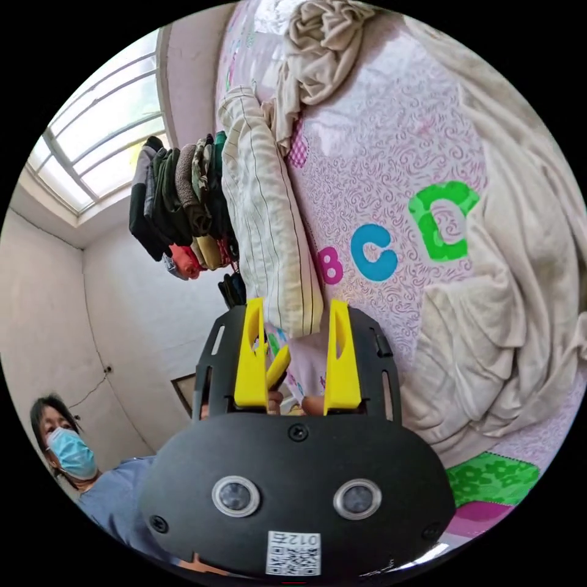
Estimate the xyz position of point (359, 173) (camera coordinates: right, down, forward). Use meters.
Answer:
(0.060, -0.118, 0.130)

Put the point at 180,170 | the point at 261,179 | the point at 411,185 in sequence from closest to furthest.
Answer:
1. the point at 411,185
2. the point at 261,179
3. the point at 180,170

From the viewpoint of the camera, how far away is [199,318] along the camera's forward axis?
100.01 inches

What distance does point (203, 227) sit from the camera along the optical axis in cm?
68.2

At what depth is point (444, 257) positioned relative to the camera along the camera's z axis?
90 mm

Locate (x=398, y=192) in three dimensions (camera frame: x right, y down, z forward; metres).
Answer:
(0.081, -0.083, 0.104)

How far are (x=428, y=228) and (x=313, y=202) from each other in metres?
0.162

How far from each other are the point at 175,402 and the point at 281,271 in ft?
11.951

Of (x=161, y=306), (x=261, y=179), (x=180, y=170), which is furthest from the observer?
(x=161, y=306)

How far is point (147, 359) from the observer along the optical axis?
226.6 cm

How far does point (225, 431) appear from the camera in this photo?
0.142 ft

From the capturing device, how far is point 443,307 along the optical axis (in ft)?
0.317

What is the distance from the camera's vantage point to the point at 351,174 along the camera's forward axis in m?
0.139

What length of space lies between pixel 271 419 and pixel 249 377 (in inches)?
0.90

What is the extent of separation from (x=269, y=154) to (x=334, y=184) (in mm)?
126

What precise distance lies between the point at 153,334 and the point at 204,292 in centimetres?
120.7

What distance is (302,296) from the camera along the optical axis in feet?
0.780

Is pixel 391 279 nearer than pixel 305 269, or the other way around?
pixel 391 279

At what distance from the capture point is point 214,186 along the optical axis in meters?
0.517

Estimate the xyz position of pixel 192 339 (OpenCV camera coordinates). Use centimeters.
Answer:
(-168.3, 65.3, 251.4)

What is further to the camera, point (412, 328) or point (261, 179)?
point (261, 179)

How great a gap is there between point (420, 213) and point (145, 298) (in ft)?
11.107

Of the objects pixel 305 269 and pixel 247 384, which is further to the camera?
pixel 305 269
